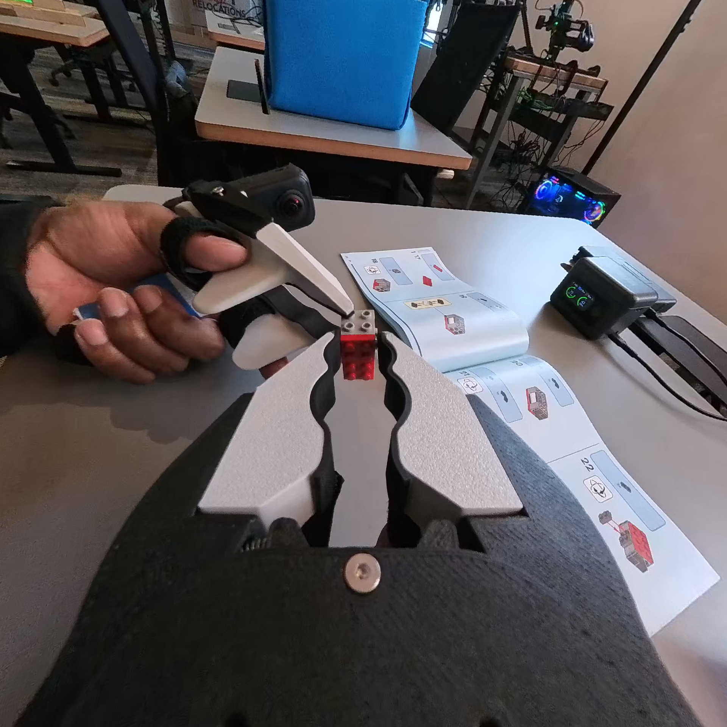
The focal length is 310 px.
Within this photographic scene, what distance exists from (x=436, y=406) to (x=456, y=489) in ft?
0.091

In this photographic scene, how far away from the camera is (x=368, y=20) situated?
75.4 centimetres

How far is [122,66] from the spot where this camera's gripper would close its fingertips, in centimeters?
484.4

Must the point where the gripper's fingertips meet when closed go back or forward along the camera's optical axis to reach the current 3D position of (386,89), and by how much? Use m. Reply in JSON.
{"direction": "forward", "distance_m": 0.711}

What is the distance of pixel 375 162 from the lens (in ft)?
2.891

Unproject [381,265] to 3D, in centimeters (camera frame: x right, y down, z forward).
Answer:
(2.2, -11.5, 35.9)

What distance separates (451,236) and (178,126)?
43.68 inches

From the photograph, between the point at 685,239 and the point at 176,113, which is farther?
the point at 685,239

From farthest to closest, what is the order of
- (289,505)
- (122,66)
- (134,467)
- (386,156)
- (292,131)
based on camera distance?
(122,66)
(386,156)
(292,131)
(134,467)
(289,505)

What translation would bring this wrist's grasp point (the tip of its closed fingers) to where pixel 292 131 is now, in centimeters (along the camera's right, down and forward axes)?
(-17.8, -57.5, 62.4)

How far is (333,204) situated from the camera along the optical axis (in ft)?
1.448

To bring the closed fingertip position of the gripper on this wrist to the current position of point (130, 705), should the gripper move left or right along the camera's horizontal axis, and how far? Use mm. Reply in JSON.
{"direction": "left", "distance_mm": 27}

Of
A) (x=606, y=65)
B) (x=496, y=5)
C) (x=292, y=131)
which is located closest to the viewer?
(x=292, y=131)

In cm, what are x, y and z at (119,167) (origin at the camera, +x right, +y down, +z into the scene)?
(-165.4, -132.7, 207.0)

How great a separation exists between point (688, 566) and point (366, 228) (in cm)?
43.2

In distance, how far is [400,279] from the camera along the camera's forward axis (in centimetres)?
34.5

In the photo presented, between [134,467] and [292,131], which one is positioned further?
[292,131]

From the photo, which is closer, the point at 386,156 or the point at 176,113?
the point at 386,156

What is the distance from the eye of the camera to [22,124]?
2188 mm

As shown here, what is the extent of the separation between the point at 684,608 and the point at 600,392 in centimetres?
16.2

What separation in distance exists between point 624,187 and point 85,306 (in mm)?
3270

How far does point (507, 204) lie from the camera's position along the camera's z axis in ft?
8.956

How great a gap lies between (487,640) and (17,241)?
0.262m

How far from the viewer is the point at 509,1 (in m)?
2.204

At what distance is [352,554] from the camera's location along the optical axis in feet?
0.173

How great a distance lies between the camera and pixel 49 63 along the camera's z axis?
3090 millimetres

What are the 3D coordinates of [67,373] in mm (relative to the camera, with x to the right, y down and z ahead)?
(-200, 7, 207)
